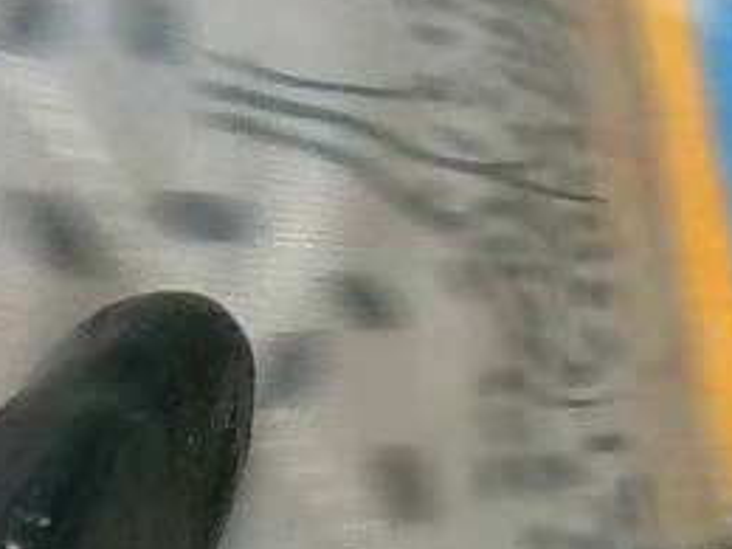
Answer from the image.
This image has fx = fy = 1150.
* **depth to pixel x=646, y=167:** 15.4 centimeters
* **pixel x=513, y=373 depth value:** 12.9 centimeters
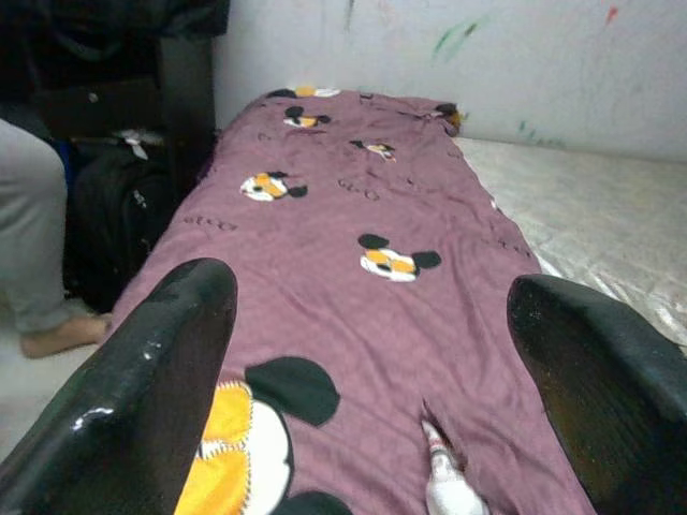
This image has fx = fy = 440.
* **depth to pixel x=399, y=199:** 88.5 centimeters
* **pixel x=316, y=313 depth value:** 57.6 centimeters
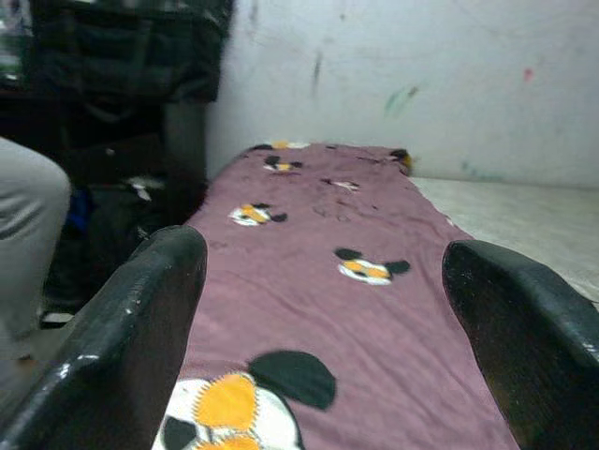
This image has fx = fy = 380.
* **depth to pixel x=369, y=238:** 79.5 centimeters
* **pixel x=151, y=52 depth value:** 93.3 centimeters
